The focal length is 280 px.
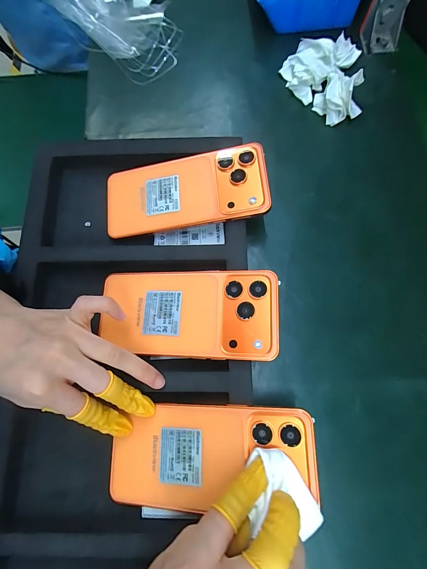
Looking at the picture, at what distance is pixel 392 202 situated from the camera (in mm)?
300

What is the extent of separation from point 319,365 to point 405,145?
0.266 m

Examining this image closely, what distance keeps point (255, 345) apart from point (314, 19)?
0.424 meters

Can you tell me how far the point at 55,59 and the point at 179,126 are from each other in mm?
637

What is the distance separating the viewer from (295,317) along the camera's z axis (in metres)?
0.275

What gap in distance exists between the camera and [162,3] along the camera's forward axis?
1.169 feet

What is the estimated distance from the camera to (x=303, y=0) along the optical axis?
1.085 feet

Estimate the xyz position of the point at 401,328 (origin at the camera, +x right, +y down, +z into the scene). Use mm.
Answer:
(179, 42, 265)

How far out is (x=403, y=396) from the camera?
9.84 inches

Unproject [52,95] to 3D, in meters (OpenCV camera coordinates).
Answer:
(-0.356, -0.417, 0.616)

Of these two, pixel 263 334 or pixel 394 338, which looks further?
pixel 394 338

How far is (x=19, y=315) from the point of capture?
0.215 metres

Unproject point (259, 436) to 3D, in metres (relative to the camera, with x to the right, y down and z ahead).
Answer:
(0.034, 0.114, 0.210)

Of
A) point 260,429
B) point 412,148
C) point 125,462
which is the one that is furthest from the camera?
point 412,148

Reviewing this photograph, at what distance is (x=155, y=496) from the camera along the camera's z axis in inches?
8.70

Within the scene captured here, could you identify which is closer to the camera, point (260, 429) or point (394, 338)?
point (260, 429)

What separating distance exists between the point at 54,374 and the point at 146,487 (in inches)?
4.74

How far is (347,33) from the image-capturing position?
33.1 cm

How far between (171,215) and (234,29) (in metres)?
0.316

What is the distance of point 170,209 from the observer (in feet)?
0.908

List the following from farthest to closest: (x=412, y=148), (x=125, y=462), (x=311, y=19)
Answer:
(x=311, y=19) → (x=412, y=148) → (x=125, y=462)

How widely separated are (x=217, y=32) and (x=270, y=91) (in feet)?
0.447

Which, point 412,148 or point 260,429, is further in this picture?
point 412,148
